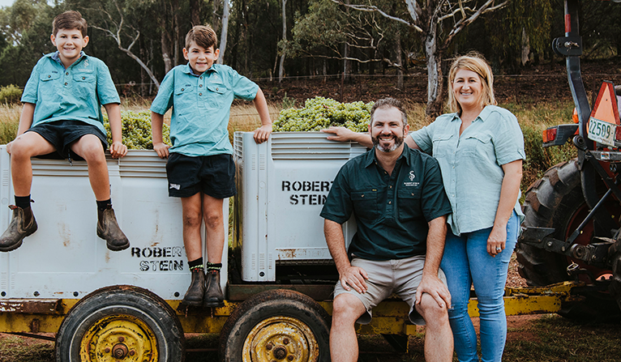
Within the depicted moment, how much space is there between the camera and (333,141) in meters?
4.13

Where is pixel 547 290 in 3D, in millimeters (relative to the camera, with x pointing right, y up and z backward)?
(1568, -724, -4393)

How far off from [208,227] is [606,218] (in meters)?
2.81

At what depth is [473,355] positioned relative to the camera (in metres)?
3.87

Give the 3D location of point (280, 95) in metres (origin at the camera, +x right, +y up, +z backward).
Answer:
(-1.07, 3.05, -23.38)

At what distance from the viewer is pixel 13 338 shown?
5.20m

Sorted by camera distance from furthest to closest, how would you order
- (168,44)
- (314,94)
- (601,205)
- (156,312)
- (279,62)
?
(279,62)
(168,44)
(314,94)
(601,205)
(156,312)

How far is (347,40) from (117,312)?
2424 cm

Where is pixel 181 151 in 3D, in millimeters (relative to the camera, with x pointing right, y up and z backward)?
(-766, 178, -3850)

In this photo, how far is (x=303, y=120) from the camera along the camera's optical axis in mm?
5274

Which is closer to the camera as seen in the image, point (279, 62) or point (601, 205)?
point (601, 205)

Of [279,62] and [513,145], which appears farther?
[279,62]

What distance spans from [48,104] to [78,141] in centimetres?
35

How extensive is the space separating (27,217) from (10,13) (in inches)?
2608

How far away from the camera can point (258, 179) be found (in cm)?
401

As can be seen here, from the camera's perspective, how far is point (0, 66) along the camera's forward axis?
42.5 meters

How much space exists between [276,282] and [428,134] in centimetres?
135

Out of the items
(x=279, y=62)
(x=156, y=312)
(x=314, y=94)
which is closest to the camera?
(x=156, y=312)

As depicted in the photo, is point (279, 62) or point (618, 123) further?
point (279, 62)

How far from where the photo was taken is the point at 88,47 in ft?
121

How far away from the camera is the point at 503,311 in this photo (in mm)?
3793

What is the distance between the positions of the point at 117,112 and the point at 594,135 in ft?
10.2

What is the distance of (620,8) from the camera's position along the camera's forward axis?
106 ft
